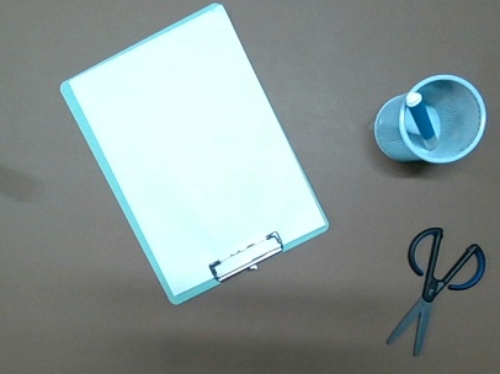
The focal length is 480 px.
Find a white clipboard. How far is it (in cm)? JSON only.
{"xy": [175, 117], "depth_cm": 58.6}
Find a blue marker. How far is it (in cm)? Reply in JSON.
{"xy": [416, 105], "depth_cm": 48.7}
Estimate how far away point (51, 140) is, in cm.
59.1
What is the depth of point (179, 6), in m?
0.576
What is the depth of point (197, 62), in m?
0.580
